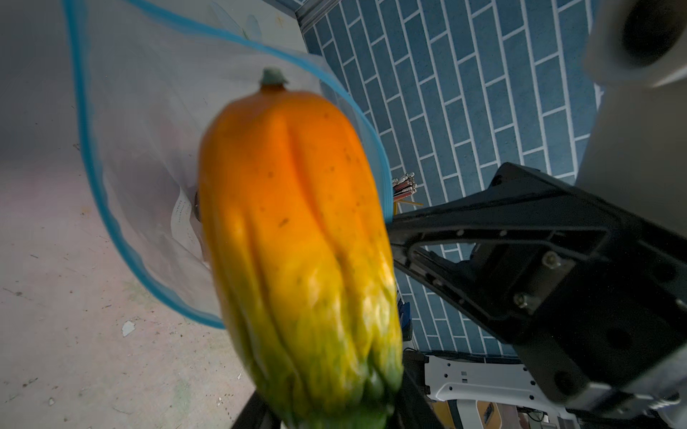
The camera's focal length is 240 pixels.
The camera sees the point at (438,236) at a depth of 0.105 meters.
From the viewpoint of this photo, the point at (387,34) is 0.565 meters away.
The point at (190,362) is at a depth of 0.265 meters.
In camera coordinates, the point at (456,133) has a depth of 0.569 meters.
